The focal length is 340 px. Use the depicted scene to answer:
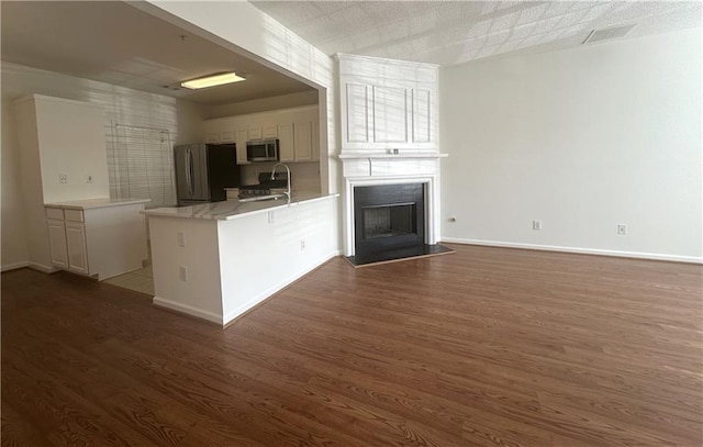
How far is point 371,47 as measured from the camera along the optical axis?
168 inches

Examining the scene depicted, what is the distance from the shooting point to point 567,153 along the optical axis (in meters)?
4.67

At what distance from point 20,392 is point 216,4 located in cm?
287

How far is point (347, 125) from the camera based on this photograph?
4.62 m

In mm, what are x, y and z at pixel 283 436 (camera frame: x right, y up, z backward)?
(-312, -985, -1581)

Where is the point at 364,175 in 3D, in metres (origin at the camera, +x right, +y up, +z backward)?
(0.18, 0.68, -4.78)

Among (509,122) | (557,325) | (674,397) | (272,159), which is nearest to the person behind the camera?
(674,397)

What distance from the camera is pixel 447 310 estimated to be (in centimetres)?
294

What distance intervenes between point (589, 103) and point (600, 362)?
3.74 metres

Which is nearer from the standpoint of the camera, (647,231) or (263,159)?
(647,231)

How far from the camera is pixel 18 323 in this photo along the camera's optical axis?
2830 millimetres

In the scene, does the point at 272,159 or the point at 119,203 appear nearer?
the point at 119,203

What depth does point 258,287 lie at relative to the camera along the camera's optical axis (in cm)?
319

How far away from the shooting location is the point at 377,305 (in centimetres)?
307

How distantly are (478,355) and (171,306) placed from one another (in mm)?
2568

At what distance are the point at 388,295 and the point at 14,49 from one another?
4977 millimetres

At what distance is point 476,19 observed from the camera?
11.6 ft

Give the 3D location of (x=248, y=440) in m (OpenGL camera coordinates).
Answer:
(-0.47, -0.99, -1.56)

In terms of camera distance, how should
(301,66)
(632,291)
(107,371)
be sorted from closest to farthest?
(107,371)
(632,291)
(301,66)

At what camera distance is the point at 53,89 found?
4699 mm

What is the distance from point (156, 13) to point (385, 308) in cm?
277

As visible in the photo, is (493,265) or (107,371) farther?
(493,265)

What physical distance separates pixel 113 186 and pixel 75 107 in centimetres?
143
